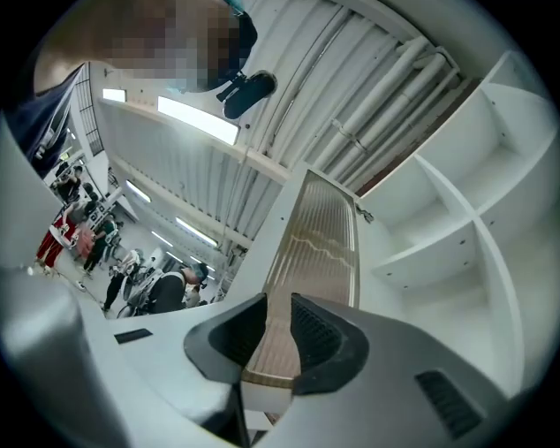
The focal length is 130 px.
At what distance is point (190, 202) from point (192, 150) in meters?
1.420

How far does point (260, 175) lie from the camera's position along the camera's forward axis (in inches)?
68.25

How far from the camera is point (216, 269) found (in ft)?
13.404

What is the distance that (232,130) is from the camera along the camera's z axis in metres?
0.990

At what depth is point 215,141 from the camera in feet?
4.132

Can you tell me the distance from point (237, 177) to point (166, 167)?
182.4 centimetres

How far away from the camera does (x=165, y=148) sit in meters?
1.779

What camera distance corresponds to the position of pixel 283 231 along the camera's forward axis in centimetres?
26.7

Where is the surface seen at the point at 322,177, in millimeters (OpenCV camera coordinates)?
(158, -173, 465)

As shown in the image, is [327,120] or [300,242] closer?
[300,242]

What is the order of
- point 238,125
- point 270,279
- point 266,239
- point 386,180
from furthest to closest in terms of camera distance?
point 238,125, point 386,180, point 266,239, point 270,279

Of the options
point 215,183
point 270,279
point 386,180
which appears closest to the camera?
point 270,279

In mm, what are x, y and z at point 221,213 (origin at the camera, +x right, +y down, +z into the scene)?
(-1213, -219, 2627)

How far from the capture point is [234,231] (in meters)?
2.906

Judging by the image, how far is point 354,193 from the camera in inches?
44.52

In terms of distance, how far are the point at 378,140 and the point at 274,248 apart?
43.62 inches

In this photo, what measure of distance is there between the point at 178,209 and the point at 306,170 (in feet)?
11.203

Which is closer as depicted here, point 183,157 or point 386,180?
point 386,180

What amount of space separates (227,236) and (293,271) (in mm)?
2888

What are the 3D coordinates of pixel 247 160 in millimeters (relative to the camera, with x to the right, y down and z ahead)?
(-360, -710, 1387)

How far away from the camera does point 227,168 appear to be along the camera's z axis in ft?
5.857

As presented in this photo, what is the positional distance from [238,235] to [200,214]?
1.011 m
